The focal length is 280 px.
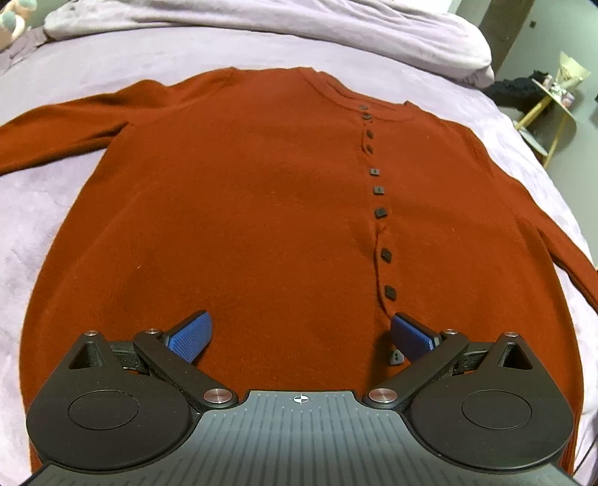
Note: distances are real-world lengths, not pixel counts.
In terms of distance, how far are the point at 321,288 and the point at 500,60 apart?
341.5 centimetres

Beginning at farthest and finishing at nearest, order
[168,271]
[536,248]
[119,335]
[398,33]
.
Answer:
1. [398,33]
2. [536,248]
3. [168,271]
4. [119,335]

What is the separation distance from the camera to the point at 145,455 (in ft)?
0.121

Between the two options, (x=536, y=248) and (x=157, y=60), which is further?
(x=157, y=60)

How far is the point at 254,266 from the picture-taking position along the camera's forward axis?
0.543 ft

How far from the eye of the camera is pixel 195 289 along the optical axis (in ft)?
0.485

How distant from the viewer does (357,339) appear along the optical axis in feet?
0.496

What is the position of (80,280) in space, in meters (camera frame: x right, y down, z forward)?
(-0.130, 0.019, 0.128)

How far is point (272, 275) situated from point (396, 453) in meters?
0.130

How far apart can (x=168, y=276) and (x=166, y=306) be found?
0.060ft

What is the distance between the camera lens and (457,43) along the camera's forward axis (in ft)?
1.885

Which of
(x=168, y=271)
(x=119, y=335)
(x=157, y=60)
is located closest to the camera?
(x=119, y=335)

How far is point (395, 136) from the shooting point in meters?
0.304

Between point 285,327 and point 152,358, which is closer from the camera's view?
point 152,358

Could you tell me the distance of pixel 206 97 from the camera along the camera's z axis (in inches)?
10.74

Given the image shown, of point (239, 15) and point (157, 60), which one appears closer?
point (157, 60)

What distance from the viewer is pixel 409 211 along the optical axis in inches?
8.95

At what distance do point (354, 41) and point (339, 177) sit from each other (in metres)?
0.563

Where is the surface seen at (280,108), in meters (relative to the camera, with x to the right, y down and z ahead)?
(-0.020, -0.150, 0.277)

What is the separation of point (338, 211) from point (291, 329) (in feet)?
0.326

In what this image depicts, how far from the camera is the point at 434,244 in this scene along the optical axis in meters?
0.210

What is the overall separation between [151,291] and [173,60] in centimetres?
42.0

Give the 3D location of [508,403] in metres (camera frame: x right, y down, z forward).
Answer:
(0.052, 0.039, 0.047)
